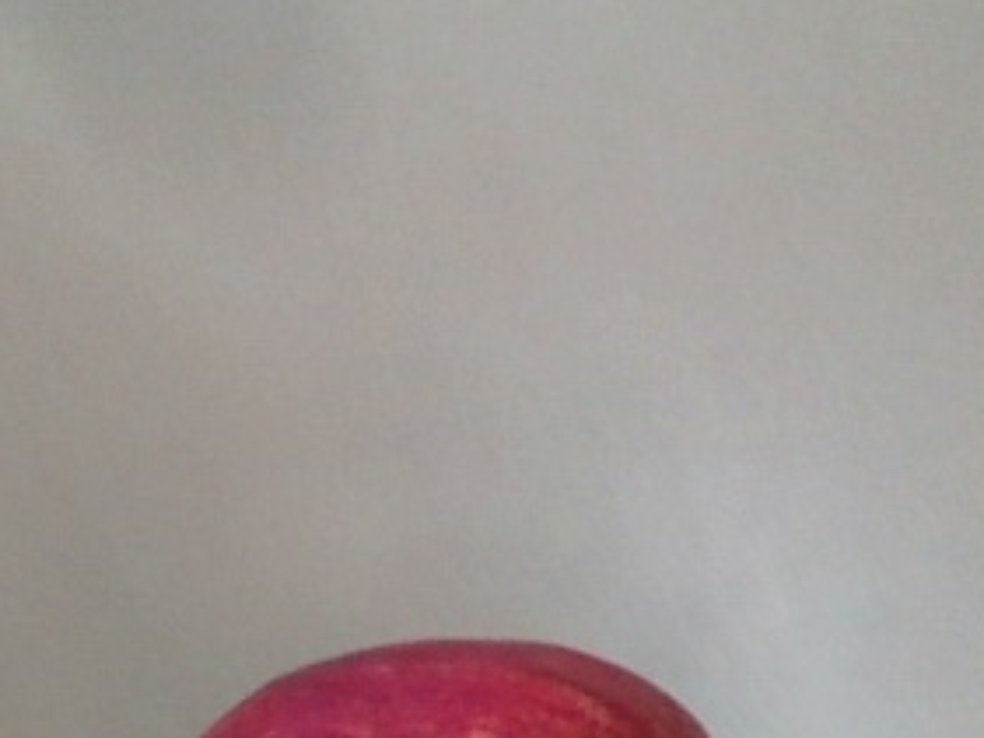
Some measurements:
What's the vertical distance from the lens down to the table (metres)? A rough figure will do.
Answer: 0.40 meters
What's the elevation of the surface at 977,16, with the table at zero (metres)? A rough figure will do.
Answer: 0.00 meters
